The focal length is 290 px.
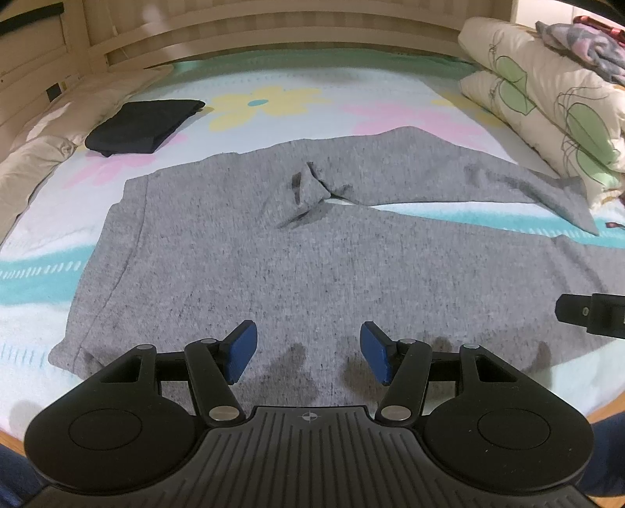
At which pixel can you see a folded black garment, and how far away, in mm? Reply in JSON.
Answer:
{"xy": [144, 124], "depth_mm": 506}

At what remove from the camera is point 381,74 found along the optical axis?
760mm

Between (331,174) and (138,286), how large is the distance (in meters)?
0.251

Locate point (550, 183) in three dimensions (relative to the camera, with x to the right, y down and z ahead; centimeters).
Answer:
(45.6, -15.1, 39.2)

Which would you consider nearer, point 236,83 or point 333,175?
point 333,175

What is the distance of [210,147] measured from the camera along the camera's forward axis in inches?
18.50

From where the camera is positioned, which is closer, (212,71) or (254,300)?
(254,300)

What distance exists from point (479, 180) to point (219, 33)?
1144mm

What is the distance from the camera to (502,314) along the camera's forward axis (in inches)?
9.28

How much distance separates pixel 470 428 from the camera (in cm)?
5.1

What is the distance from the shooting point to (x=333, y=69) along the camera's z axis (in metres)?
0.790

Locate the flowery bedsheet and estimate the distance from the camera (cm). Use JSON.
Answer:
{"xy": [273, 90], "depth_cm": 66.3}

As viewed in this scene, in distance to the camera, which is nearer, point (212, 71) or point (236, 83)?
point (236, 83)

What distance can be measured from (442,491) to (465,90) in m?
0.931

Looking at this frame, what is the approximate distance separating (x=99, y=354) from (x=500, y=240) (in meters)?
0.438

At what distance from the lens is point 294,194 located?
322mm

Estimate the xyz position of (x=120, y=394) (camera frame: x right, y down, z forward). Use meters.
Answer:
(-0.051, 0.035, 0.061)

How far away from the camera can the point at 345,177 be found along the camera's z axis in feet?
1.125

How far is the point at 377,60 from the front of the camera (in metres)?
0.878
